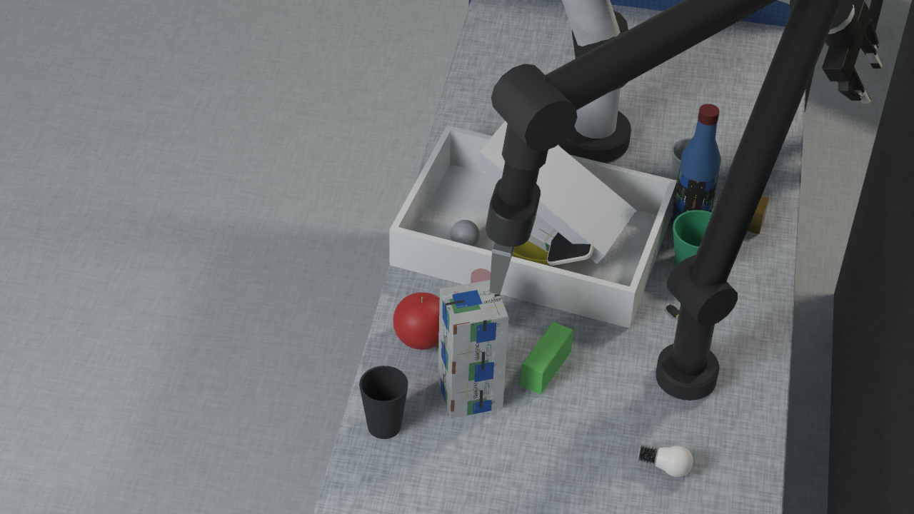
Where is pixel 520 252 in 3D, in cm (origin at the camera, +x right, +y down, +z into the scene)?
(9.7, -0.7, 252.5)

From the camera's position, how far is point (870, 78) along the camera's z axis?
3948mm

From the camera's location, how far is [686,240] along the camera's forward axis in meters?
2.526

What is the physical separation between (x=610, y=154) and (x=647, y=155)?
71 mm

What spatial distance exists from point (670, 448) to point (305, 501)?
39.30 inches

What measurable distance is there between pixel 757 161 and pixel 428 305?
537 mm

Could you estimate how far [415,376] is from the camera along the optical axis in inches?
92.50

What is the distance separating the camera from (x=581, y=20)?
2512 mm

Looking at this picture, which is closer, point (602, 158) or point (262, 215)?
point (602, 158)

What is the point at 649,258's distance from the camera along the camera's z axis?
244.4 centimetres

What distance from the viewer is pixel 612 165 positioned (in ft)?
8.438

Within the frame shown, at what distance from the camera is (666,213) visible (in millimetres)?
2521

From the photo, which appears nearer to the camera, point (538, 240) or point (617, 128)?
point (538, 240)

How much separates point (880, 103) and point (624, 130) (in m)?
1.404

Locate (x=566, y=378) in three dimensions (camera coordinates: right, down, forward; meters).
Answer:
(0.157, 0.175, 2.353)

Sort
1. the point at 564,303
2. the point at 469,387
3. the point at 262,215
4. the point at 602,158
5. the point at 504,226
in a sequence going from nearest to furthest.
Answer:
the point at 504,226, the point at 469,387, the point at 564,303, the point at 602,158, the point at 262,215

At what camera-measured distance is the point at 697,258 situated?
7.176ft
